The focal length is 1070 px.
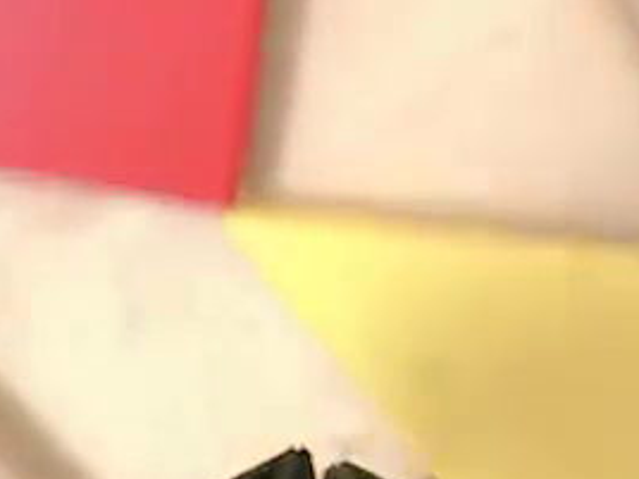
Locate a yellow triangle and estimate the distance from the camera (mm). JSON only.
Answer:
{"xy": [566, 377], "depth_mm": 138}

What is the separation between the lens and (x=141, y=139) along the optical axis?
0.132m

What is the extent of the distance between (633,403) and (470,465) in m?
0.024

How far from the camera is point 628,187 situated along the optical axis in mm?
138

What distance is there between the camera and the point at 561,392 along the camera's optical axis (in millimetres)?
139

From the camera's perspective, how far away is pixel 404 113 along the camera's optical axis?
137 mm

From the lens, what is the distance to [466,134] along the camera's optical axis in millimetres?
138

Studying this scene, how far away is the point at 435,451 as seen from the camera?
0.479ft

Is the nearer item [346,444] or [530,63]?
[530,63]

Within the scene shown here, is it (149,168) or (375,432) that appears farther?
(375,432)

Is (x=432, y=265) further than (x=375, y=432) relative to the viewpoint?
No

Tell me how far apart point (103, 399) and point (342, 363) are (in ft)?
0.116

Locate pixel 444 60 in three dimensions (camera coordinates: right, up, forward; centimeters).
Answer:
(1.6, 2.2, 13.4)

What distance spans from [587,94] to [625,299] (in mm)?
26

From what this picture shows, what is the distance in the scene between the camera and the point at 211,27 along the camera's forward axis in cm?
12.7

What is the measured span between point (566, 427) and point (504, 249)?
28 millimetres

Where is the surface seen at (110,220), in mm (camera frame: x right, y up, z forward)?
(-28, 2, 146)

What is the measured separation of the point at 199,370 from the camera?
154 mm
